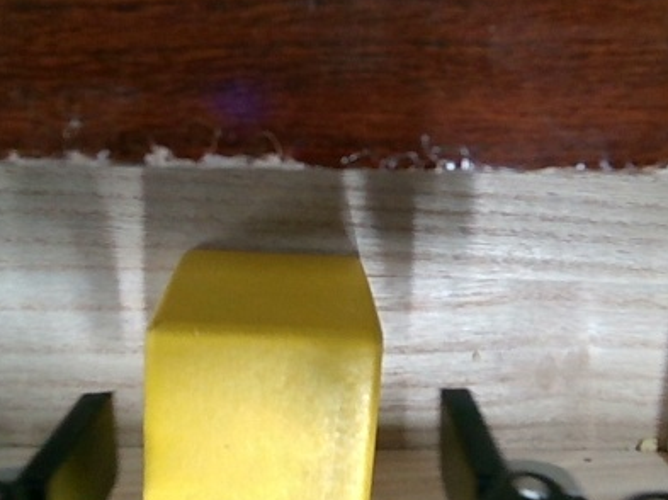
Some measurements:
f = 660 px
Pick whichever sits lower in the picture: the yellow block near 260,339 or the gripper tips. The gripper tips are lower in the picture.
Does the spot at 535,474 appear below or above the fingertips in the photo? The spot at 535,474 appears below the fingertips in the photo.
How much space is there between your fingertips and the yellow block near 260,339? The distance from the fingertips to the yellow block near 260,339 is 1.5 inches.
